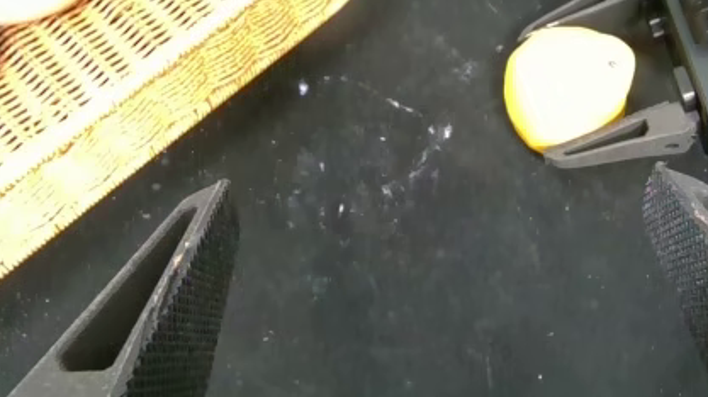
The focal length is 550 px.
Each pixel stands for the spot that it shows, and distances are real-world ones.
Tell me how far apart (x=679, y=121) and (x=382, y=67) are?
0.559 feet

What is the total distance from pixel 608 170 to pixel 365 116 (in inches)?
5.91

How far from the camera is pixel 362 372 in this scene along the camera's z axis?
11.35 inches

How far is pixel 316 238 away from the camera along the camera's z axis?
12.22 inches

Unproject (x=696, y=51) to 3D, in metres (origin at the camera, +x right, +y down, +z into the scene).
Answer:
(0.167, -0.072, 0.255)

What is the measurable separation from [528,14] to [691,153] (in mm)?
135

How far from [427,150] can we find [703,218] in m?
0.23

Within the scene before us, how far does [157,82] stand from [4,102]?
0.11 m

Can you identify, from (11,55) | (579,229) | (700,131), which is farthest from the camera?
(11,55)

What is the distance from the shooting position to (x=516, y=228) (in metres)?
0.31

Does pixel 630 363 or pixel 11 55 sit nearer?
pixel 630 363

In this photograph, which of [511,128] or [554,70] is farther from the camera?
[511,128]

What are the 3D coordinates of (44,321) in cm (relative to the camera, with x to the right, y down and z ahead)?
(-16.2, 6.5, 30.0)

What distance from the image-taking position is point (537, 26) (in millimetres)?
316

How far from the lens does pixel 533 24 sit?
318 mm

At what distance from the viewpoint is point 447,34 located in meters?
0.35

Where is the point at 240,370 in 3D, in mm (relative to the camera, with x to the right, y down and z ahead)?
(-59, 90, 290)

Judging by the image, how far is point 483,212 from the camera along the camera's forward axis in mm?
313

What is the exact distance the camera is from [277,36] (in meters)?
0.33

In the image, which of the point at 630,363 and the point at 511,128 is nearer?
the point at 630,363

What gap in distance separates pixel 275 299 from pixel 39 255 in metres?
0.13

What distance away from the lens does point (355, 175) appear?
1.054 feet

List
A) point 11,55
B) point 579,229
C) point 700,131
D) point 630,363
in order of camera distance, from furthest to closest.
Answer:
point 11,55 → point 579,229 → point 630,363 → point 700,131
